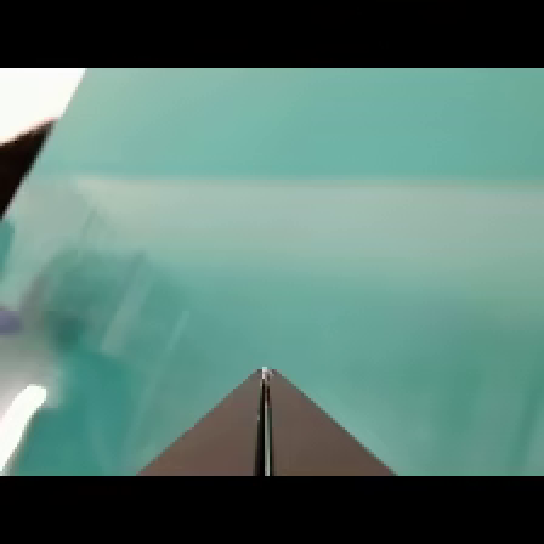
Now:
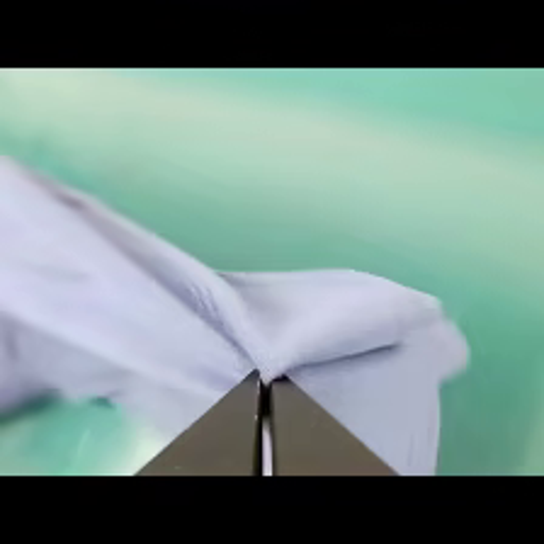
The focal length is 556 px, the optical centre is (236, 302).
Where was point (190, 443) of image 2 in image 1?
on the gripper
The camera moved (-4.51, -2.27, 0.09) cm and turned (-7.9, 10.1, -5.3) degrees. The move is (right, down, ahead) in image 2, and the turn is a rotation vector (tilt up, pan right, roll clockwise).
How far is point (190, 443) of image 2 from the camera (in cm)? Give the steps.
Match in image 1: it moves with the camera, so can't triangulate
Depth ≈ 11.8 cm
